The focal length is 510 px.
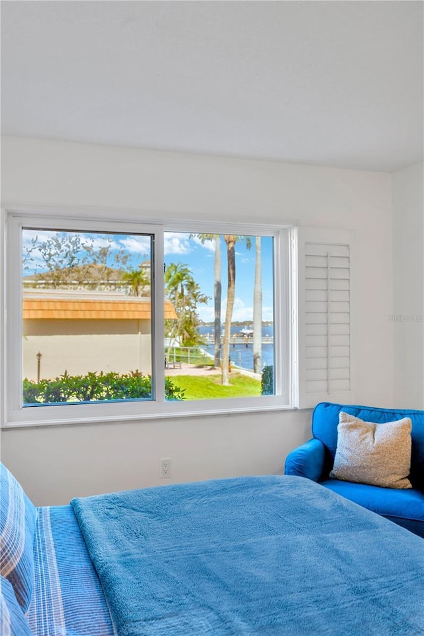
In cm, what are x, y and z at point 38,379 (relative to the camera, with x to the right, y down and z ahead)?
(-111, 39, 325)

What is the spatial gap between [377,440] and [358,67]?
6.69 feet

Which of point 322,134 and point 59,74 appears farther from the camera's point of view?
point 322,134

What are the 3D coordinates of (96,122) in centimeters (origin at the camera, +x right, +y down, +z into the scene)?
(-65, -110, 289)

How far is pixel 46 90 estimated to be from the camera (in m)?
2.47

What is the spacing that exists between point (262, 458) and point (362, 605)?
2255 mm

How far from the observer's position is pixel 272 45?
2.09 m

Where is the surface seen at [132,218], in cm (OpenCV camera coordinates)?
(-52, -65, 334)

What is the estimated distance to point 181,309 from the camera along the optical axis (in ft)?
11.8

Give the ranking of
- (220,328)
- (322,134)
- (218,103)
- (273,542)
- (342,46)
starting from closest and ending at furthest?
(273,542) < (342,46) < (218,103) < (322,134) < (220,328)

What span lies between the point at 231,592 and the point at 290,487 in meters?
0.96

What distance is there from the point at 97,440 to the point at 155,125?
6.41ft

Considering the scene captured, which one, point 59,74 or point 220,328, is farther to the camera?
point 220,328

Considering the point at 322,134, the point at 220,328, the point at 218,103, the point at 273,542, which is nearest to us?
the point at 273,542

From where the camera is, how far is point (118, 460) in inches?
129

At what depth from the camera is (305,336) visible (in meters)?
3.70

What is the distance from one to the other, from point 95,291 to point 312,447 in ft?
5.68

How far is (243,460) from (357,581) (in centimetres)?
210

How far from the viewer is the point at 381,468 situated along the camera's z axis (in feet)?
9.80

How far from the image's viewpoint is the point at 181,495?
87.3 inches

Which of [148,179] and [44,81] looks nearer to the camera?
[44,81]

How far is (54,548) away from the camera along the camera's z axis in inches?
68.8

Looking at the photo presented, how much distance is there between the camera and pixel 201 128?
2984 millimetres
